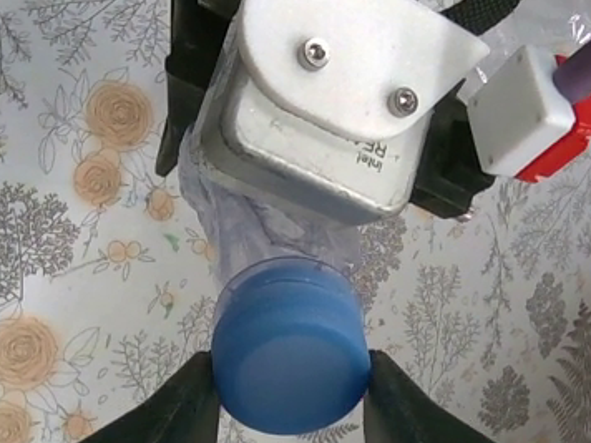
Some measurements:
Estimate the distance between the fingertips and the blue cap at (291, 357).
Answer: 22 millimetres.
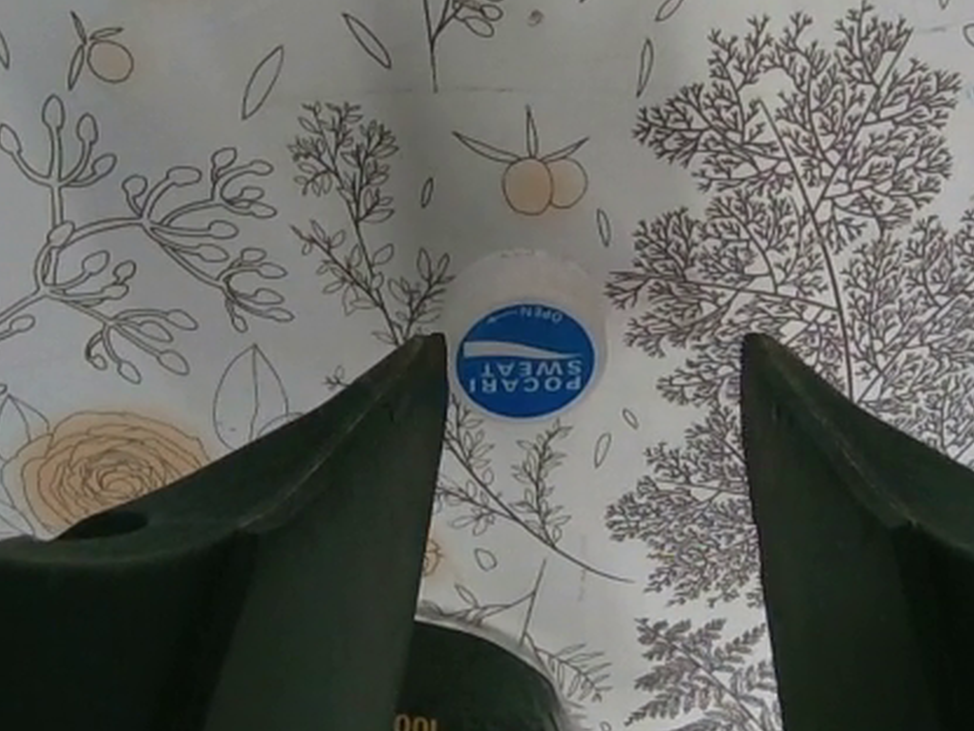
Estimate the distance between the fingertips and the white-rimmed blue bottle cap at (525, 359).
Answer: 17 millimetres.
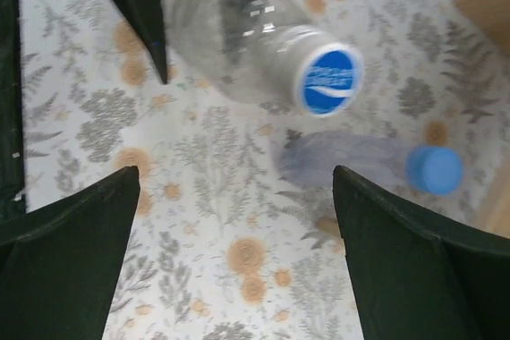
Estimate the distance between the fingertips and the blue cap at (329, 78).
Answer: 56 millimetres.
